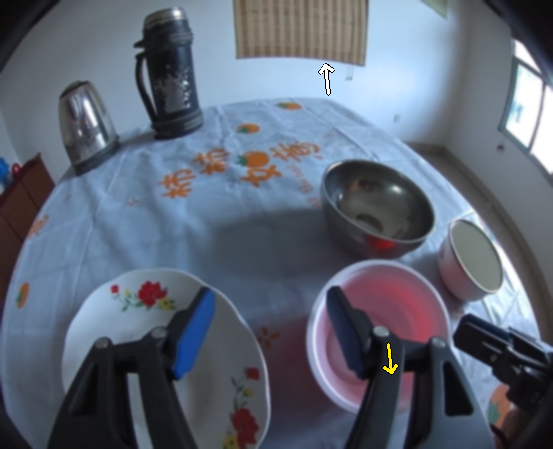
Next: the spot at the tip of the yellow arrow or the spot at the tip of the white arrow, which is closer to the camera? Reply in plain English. Should be the spot at the tip of the yellow arrow.
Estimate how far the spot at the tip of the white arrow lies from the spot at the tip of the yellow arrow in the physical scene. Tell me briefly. Roughly 81.4 inches.
